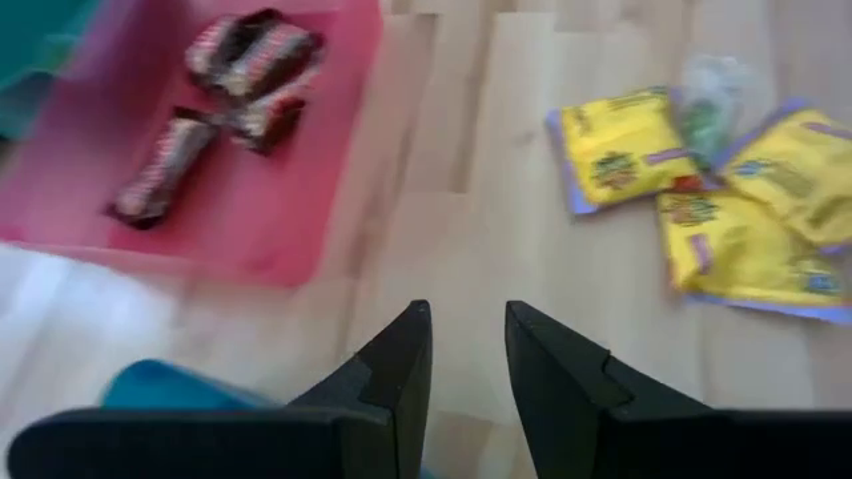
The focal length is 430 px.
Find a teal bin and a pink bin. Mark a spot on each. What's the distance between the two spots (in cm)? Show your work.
Teal bin: at (43, 25), depth: about 38.1 cm
Pink bin: at (241, 233), depth: about 28.8 cm
Gap in the image plane: about 28.7 cm
Depth gap = 38.1 - 28.8 = 9.3 cm
Straight-line distance = sqrt(gap in the image plane^2 + depth gap^2) = sqrt(28.7^2 + 9.3^2) = 30.2 cm
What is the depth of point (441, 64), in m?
0.315
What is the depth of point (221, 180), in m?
0.307
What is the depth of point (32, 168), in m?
0.260
